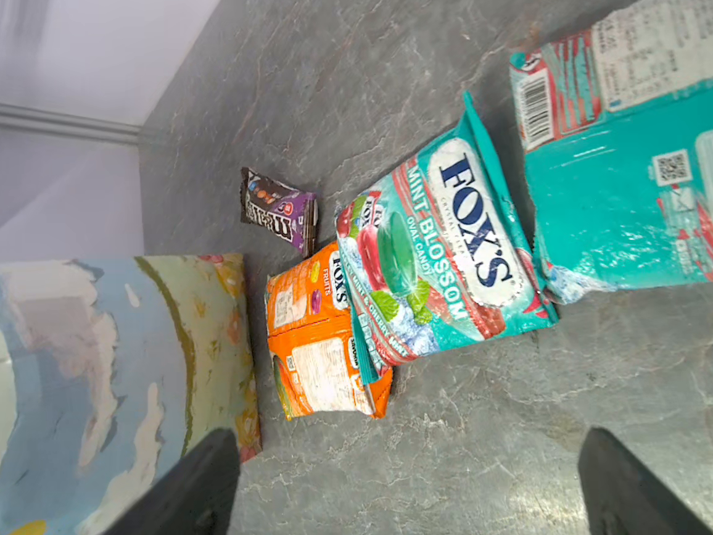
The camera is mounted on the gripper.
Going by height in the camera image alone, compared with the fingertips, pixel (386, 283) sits higher.
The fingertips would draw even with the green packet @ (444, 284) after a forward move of 148 mm.
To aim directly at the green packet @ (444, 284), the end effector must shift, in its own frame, down.
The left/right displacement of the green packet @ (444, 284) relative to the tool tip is 23 mm to the right.
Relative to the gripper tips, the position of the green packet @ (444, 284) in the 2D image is higher.
